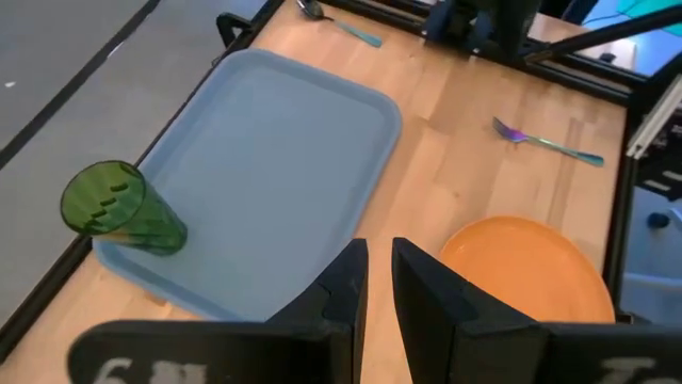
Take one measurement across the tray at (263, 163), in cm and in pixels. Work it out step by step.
Actual span: about 45.4 cm
Edges: (183, 307), (322, 72)
Apparent span = sqrt((322 - 183)^2 + (307 - 72)^2) = 273 px
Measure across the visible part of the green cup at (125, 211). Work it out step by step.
Actual span: about 8.4 cm
Edges: (117, 242), (136, 169)
Apparent span = sqrt((136 - 117)^2 + (242 - 169)^2) = 75 px
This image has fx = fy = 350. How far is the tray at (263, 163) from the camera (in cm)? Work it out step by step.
Distance from the camera = focal length * actual span / apparent span = 350 * 45.4 / 273 = 58.2 cm
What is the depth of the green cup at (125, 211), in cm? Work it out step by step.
Distance from the camera = focal length * actual span / apparent span = 350 * 8.4 / 75 = 39.2 cm
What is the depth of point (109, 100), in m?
1.69
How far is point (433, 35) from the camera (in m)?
0.68
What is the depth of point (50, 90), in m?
1.71
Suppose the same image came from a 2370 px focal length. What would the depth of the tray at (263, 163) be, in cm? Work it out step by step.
Distance from the camera = focal length * actual span / apparent span = 2370 * 45.4 / 273 = 394.1 cm
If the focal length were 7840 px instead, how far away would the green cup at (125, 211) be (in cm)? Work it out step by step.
Distance from the camera = focal length * actual span / apparent span = 7840 * 8.4 / 75 = 878.1 cm
